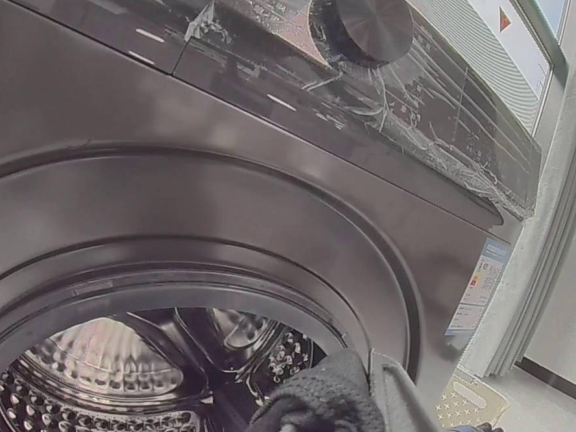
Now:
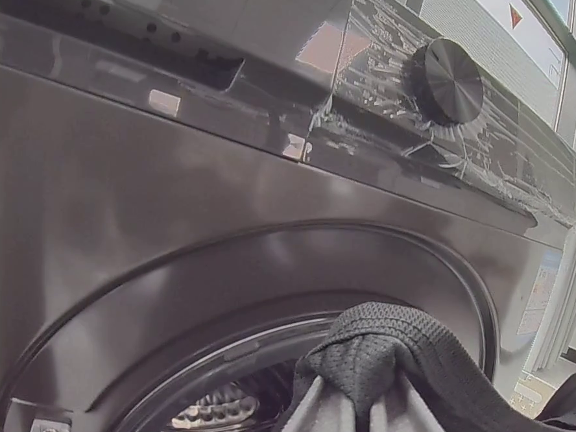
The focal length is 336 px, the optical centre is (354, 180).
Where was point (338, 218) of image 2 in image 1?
[215, 149]
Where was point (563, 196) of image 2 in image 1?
[513, 182]
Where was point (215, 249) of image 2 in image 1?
[71, 161]
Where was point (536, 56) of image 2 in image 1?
[521, 63]
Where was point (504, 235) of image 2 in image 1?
[435, 210]
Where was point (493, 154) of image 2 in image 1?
[424, 111]
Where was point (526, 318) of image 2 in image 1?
[461, 313]
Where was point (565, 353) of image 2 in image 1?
[520, 362]
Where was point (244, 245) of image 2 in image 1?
[104, 162]
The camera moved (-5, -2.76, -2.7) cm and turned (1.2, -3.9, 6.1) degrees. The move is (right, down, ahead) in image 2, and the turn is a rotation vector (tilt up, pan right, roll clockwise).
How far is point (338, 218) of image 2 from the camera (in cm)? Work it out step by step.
Same point in image 1: (215, 149)
Lens distortion: too large to triangulate
Estimated depth ≈ 19.2 cm
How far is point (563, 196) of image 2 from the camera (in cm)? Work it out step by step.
Same point in image 1: (513, 182)
Lens distortion: too large to triangulate
Estimated depth ≈ 33.4 cm
